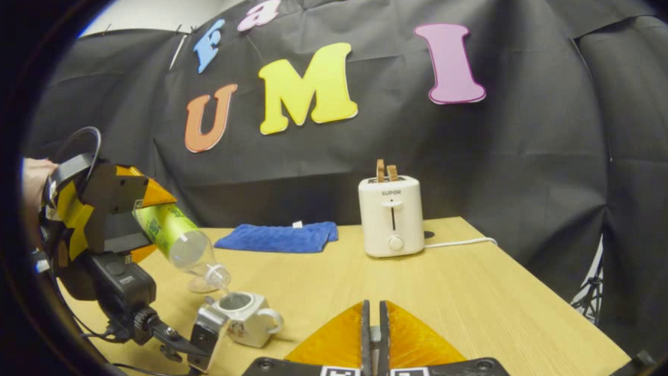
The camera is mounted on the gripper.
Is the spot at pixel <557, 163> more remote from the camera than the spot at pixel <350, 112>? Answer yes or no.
No.
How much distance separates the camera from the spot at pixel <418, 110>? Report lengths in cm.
About 60.7 cm.
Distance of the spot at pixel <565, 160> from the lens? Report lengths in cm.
About 40.9 cm.
